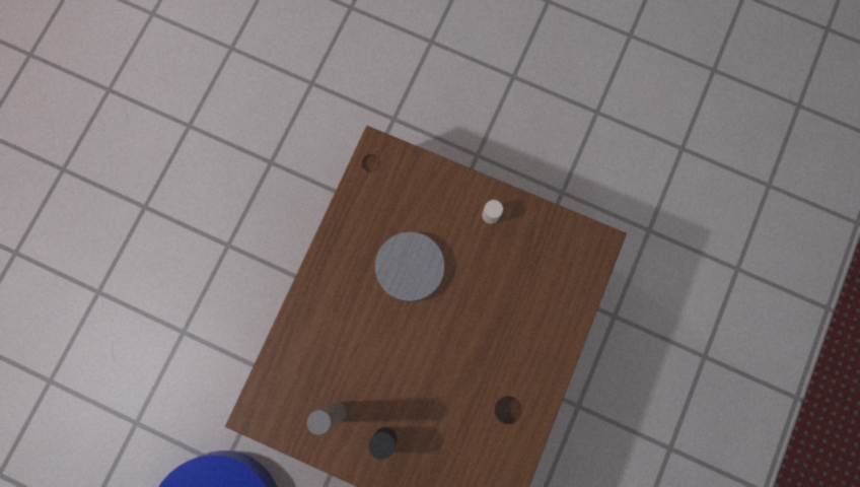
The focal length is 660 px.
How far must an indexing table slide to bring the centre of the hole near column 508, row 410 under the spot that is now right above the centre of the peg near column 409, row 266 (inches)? 3
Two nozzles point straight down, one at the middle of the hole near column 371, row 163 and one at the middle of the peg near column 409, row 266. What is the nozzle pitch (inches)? 2
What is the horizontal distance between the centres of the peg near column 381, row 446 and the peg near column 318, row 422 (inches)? 1
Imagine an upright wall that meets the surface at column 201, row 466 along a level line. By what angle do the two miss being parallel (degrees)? 90
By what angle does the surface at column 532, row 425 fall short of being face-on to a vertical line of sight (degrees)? 0
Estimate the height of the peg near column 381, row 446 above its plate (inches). 1
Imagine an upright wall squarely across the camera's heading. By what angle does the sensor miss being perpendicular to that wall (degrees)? 10
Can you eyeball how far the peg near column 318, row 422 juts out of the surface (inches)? 2
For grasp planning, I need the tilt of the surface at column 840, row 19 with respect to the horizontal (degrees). 0
